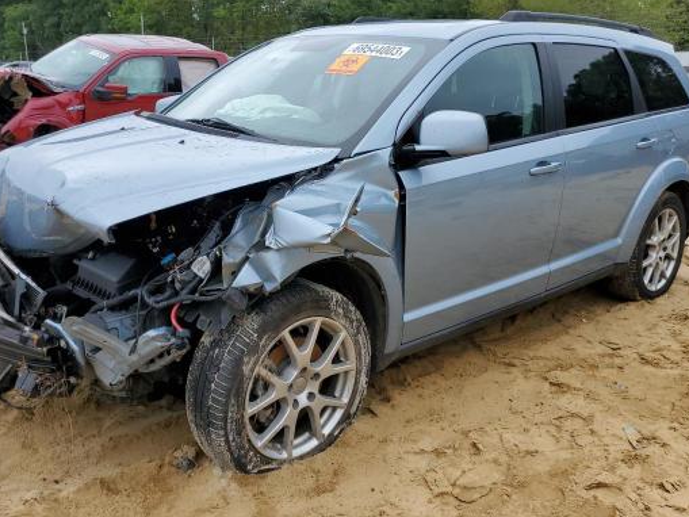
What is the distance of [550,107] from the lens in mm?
3806

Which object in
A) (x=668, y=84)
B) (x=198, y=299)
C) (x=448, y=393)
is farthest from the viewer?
(x=668, y=84)

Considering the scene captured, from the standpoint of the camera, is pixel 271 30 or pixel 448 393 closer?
pixel 448 393

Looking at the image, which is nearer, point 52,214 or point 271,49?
point 52,214

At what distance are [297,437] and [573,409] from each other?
141 cm

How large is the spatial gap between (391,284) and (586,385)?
1.39 metres

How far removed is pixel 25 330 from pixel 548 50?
9.61ft

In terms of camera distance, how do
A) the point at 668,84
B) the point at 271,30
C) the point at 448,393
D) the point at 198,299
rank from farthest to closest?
the point at 271,30 → the point at 668,84 → the point at 448,393 → the point at 198,299

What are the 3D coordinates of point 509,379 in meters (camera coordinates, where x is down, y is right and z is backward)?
(0.63, 0.86, -3.82)

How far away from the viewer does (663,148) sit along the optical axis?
15.1 feet

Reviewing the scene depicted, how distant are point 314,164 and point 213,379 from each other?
0.90m

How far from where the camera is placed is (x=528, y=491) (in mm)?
2890

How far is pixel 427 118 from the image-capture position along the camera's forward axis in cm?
302

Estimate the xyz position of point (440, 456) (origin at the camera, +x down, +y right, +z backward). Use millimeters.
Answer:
(833, 403, -3093)

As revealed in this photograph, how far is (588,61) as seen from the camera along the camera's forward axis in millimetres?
4140

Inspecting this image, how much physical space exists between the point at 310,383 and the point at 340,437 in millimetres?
373

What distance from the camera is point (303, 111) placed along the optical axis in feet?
10.9

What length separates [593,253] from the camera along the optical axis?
4.25 m

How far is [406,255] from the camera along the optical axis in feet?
10.1

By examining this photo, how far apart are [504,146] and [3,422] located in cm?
263

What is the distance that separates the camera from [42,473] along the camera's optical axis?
112 inches

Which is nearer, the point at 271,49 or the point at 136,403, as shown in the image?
the point at 136,403

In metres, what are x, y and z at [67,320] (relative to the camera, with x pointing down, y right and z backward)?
(0.21, -0.95, -2.44)
